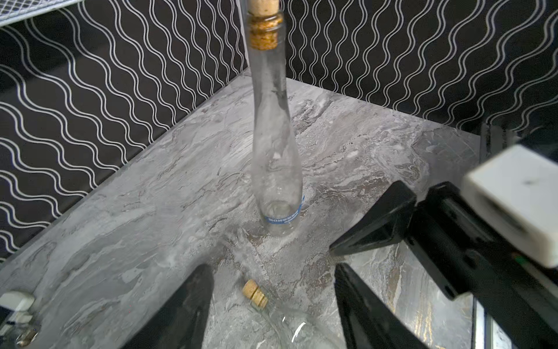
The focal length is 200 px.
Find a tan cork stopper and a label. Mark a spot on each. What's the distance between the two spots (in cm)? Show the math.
Tan cork stopper: pixel (252, 292), depth ≈ 29.4 cm
Label: pixel (276, 221), depth ≈ 30.3 cm
Offset across the image ≈ 10.5 cm
Depth offset = 30.3 - 29.4 = 0.9 cm
Distance = √(offset across the image² + depth offset²) = √(10.5² + 0.9²) = 10.5 cm
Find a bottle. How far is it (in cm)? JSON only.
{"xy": [297, 327], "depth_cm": 28.8}
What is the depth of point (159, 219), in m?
0.402
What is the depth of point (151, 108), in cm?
53.4
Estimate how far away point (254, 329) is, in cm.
29.0
